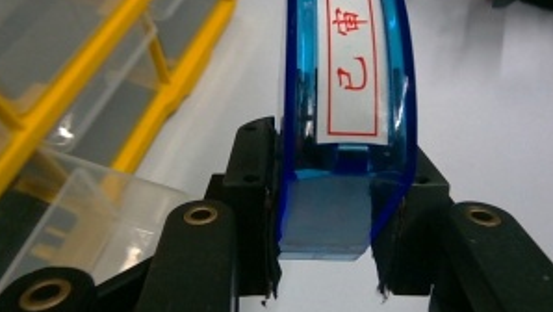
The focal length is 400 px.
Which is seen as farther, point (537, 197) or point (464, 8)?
point (464, 8)

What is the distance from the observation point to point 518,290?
2.20 inches

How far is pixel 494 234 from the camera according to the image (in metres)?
0.07

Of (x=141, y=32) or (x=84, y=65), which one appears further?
(x=141, y=32)

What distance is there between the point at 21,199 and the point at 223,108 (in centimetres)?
17.2

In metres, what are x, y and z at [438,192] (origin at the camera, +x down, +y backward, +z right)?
(0.007, -0.077, 0.031)

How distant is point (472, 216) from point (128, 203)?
0.22 m

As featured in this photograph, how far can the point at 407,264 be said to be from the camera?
0.270 feet

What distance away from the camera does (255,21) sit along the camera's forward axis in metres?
0.43

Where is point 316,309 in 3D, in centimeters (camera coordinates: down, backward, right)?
(10.5, -27.9, 2.7)

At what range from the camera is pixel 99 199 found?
0.837 ft

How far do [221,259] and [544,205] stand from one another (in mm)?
343

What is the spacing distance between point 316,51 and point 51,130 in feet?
0.67

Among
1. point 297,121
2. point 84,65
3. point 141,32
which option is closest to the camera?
point 297,121

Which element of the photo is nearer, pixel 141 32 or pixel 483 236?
pixel 483 236

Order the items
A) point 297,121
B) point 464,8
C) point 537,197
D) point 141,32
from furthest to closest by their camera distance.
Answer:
1. point 464,8
2. point 537,197
3. point 141,32
4. point 297,121

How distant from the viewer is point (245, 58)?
0.40 m

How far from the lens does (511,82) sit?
1.260ft

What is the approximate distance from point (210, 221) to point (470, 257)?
0.04m

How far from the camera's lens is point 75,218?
0.761ft

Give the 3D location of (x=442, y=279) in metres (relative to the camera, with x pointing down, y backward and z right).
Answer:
(0.023, -0.074, 0.030)

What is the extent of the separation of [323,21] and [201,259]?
45 mm

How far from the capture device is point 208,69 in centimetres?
39.0
